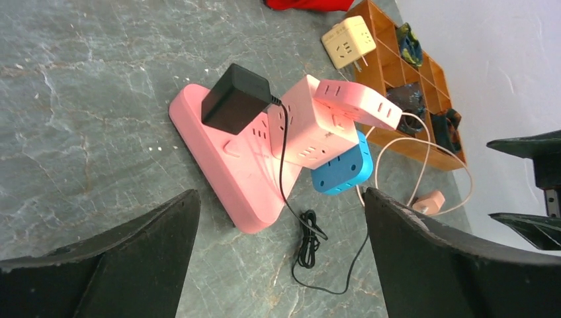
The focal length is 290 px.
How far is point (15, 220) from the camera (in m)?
0.168
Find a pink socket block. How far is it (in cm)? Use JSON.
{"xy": [238, 163], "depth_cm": 23.4}
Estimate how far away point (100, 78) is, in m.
0.221
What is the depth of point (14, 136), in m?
0.178
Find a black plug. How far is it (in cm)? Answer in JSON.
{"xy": [238, 97], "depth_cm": 20.5}
